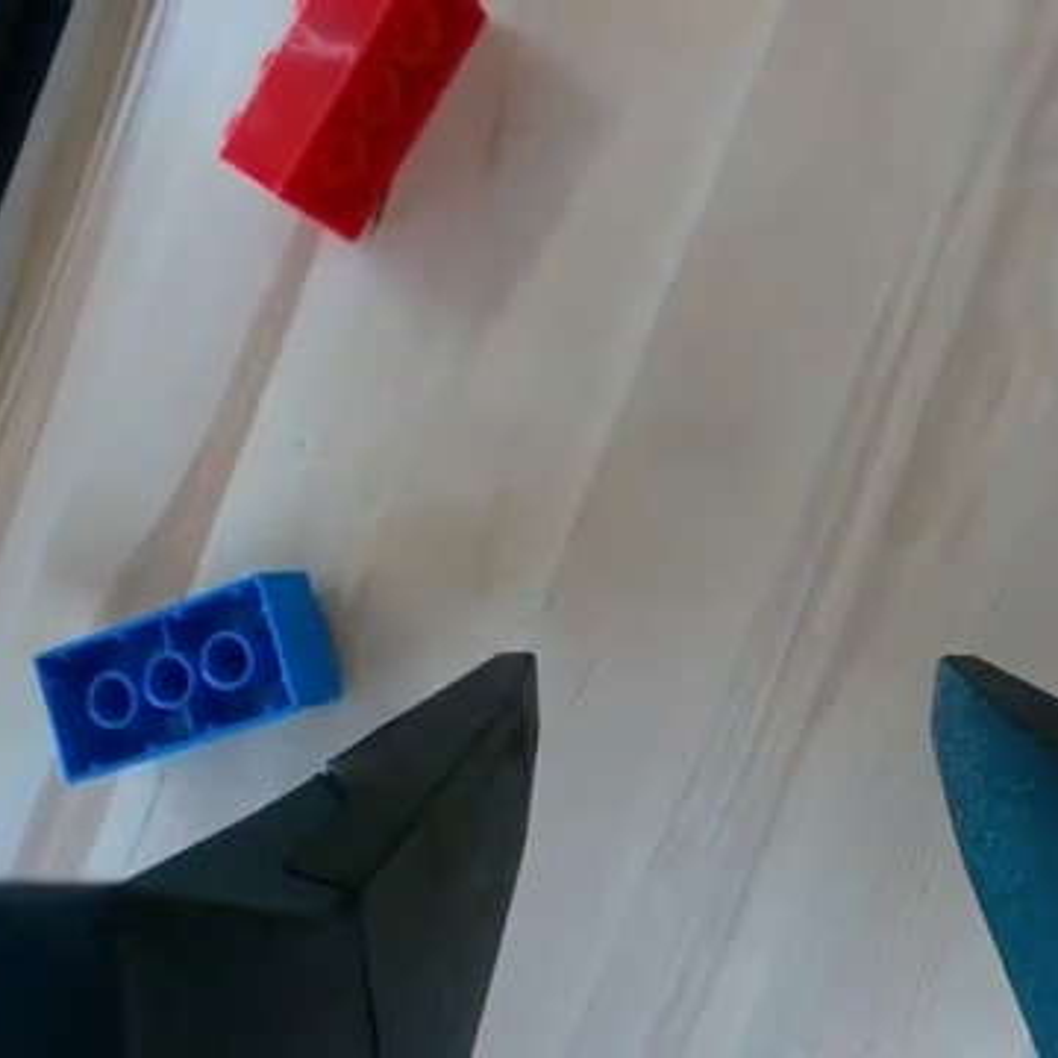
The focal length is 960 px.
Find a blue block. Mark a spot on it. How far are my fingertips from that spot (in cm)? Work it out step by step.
Where the fingertips would meet: pixel (753, 705), depth ≈ 11.0 cm
Blue block: pixel (210, 665), depth ≈ 21.4 cm
Ahead = object depth − fingertip depth = 21.4 − 11.0 = 10.4 cm
Right of the fingertips ≈ -11.3 cm
Down from the fingertips ≈ 1.0 cm
Total distance = √(ahead² + right² + down²) = √(10.4² + (-11.3)² + 1.0²) = 15.4 cm
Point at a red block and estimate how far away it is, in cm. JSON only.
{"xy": [360, 63], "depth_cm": 20.1}
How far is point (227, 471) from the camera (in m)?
0.230
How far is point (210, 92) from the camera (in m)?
0.235
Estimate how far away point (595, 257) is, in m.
0.213
